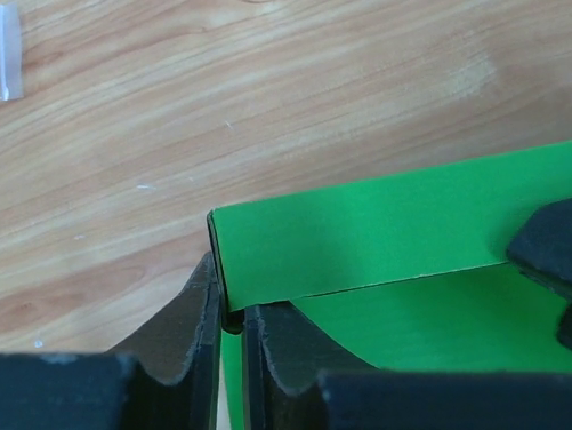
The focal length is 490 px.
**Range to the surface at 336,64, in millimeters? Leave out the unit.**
193

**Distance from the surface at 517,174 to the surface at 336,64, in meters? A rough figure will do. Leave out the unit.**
0.10

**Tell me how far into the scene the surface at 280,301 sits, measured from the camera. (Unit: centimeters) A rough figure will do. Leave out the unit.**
11

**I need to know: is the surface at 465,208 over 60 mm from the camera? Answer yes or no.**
Yes.

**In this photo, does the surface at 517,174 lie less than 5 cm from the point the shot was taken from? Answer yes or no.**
No.

